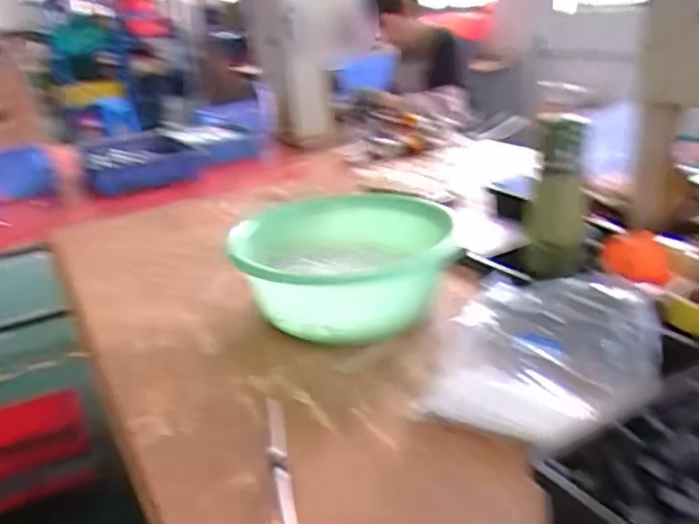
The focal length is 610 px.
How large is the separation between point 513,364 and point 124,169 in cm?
139.1

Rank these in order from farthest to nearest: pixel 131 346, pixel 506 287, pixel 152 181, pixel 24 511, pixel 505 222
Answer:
pixel 152 181 → pixel 24 511 → pixel 505 222 → pixel 131 346 → pixel 506 287

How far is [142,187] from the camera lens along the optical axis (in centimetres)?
175.9

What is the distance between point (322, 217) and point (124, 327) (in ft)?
1.162

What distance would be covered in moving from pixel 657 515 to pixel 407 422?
252 mm

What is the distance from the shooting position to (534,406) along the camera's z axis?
58.2 cm

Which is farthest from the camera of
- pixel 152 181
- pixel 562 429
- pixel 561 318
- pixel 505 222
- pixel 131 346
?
pixel 152 181

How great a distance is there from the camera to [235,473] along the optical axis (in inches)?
22.20

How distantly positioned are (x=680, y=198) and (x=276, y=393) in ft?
2.476

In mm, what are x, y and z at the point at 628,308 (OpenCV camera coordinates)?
(297, 49, 654)

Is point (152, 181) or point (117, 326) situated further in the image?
point (152, 181)

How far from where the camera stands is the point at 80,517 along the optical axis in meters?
1.452

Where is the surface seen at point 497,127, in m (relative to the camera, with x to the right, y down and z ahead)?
(0.466, -0.423, 1.931)

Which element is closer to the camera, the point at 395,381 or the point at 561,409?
the point at 561,409

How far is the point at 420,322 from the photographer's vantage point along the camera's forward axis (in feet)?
2.601

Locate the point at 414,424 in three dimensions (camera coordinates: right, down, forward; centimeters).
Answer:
(6.5, 16.2, 61.0)

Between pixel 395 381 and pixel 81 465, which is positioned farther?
pixel 81 465

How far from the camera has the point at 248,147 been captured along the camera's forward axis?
1820 mm

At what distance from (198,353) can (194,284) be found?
236 millimetres

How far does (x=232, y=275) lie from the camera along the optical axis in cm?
97.1

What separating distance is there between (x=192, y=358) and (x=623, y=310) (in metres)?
0.508

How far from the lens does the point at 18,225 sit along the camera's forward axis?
4.127 ft

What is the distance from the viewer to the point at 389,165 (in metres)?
1.614
